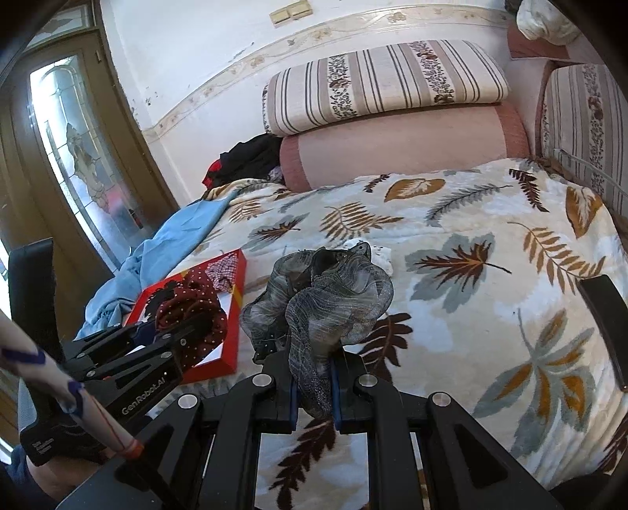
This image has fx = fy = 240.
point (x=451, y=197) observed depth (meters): 0.40
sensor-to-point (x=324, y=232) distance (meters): 0.44
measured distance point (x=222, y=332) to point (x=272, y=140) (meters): 0.84
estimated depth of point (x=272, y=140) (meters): 0.81
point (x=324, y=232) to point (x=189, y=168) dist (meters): 1.16
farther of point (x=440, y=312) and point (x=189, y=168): point (x=189, y=168)
